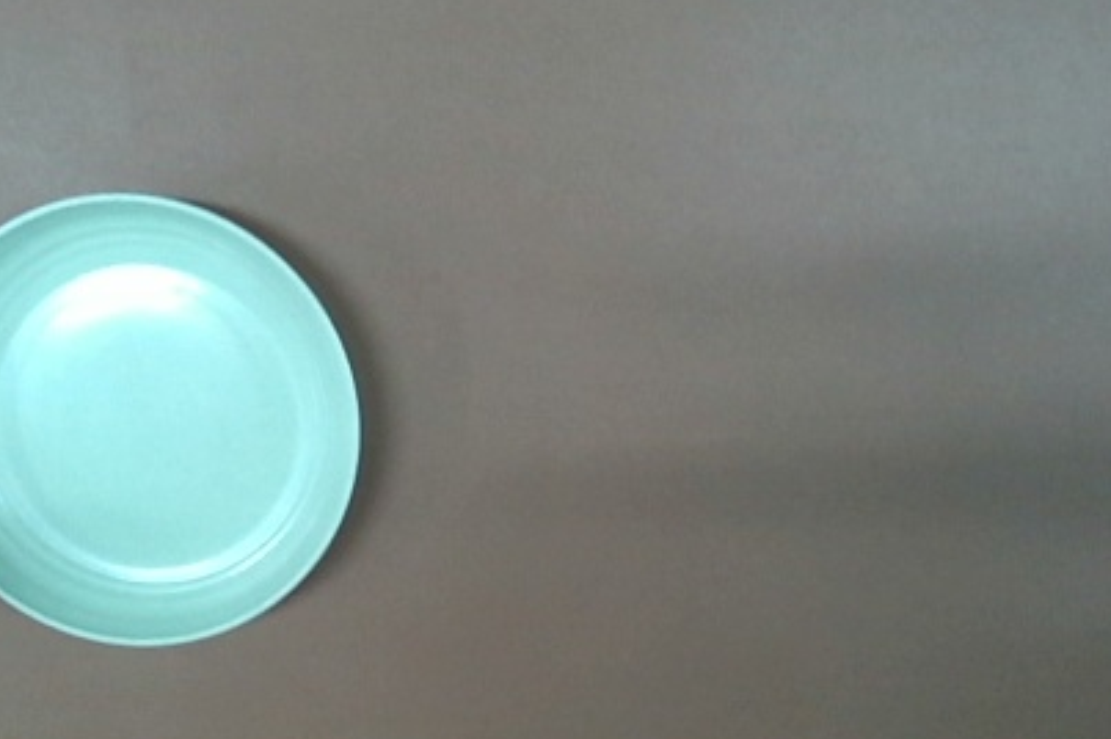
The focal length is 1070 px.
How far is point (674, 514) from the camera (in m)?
0.491
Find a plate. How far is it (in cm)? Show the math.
Pixel: (133, 420)
Endpoints: (130, 194), (130, 646)
Size in the image = 646 - 194 = 452 px
True size ~ 19.9 cm
Depth = focal length * true size / size in the image = 1070 * 19.9 / 452 = 47.1 cm
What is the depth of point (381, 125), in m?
0.458
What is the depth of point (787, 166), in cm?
45.8
